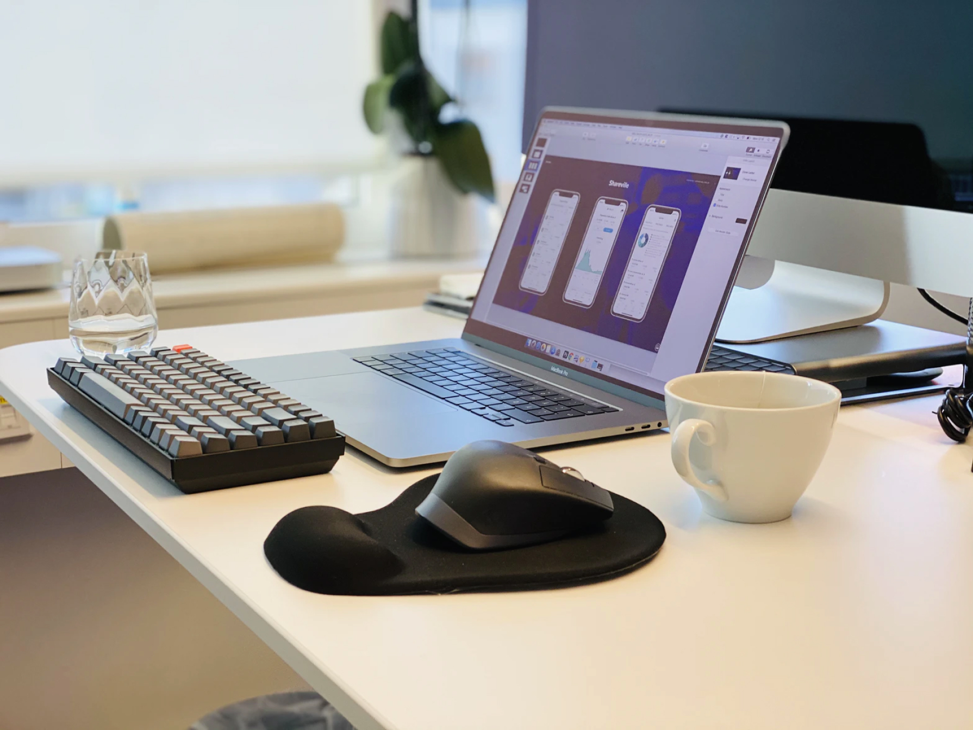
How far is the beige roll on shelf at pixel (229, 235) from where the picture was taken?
2106 millimeters
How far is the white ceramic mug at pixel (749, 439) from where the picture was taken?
925 millimeters
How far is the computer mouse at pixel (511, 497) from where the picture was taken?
898 millimeters
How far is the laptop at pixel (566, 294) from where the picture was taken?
1247 millimeters
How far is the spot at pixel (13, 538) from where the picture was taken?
1831 millimeters
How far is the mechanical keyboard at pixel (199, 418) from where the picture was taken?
1028 millimeters
